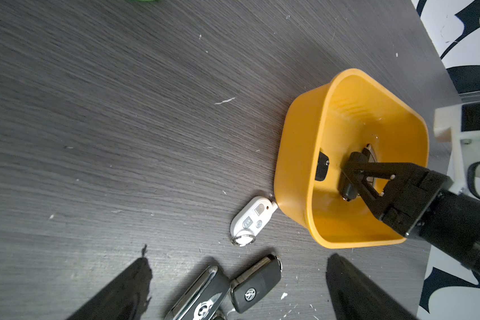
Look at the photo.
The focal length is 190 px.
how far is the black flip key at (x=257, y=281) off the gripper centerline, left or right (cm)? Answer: 2.3 cm to the right
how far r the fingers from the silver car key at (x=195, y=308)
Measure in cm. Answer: 11.1 cm
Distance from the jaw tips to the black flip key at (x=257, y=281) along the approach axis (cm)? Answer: 6.6 cm
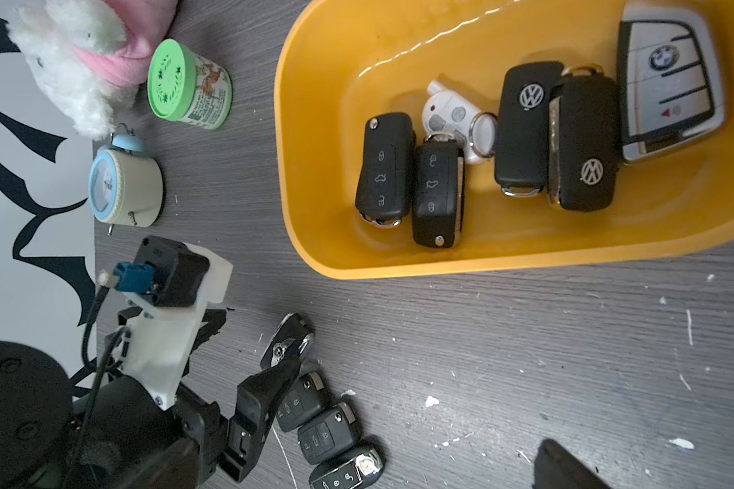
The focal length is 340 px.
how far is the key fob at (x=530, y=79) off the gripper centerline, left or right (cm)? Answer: 8.5 cm to the right
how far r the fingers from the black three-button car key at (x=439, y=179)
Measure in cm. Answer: 16.0 cm
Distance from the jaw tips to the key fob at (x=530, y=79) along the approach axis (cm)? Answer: 15.1 cm
